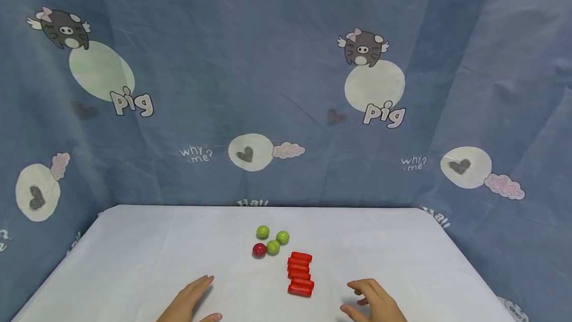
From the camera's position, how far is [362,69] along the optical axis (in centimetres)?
55.9

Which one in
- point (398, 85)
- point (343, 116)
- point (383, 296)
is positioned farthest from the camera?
point (343, 116)

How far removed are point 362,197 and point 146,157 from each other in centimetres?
65.7

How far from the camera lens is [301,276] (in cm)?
56.4

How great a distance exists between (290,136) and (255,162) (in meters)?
0.129

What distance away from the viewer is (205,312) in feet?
1.602

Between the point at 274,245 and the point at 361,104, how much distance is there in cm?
44.8

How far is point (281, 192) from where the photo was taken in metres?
0.786

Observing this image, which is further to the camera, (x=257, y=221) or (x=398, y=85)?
(x=257, y=221)

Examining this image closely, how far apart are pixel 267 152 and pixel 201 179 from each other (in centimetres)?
21.2

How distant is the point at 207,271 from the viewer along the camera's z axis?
568 millimetres

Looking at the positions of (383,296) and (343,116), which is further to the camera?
(343,116)

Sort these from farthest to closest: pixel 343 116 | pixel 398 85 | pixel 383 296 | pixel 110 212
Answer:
1. pixel 110 212
2. pixel 343 116
3. pixel 398 85
4. pixel 383 296

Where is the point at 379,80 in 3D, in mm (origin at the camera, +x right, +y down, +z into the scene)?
(214, -204, 565)

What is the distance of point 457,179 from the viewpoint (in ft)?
2.278

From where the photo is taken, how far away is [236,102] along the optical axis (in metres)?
0.607

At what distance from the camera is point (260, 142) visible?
661mm

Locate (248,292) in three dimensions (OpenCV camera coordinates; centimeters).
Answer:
(-8.3, 31.7, 53.8)

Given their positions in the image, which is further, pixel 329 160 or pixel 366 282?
pixel 329 160

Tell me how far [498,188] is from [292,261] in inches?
20.91

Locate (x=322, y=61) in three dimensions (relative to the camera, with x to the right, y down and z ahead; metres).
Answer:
(0.082, -0.250, 0.562)

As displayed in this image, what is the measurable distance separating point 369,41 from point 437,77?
0.670ft

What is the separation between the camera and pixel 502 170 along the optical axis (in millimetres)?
585
